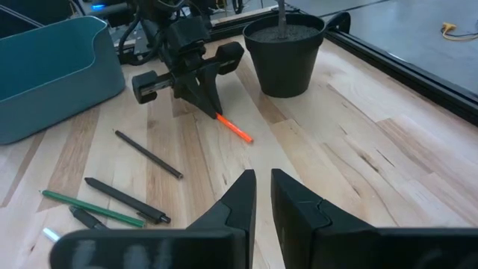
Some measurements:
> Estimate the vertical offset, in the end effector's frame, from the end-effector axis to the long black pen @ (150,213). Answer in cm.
down: 11.2 cm
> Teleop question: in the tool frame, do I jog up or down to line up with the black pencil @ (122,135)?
down
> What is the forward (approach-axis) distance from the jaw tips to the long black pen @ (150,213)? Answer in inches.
4.6 in
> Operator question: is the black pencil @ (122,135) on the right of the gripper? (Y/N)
N
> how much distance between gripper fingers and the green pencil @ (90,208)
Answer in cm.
25.5 cm
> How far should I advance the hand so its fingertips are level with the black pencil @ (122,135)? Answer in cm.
25.4 cm
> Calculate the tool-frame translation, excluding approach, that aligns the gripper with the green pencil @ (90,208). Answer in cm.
left: 18.2 cm; down: 11.9 cm
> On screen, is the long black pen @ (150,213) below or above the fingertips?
below
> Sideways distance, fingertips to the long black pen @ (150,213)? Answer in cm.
left: 10.6 cm
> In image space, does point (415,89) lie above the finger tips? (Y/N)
Y
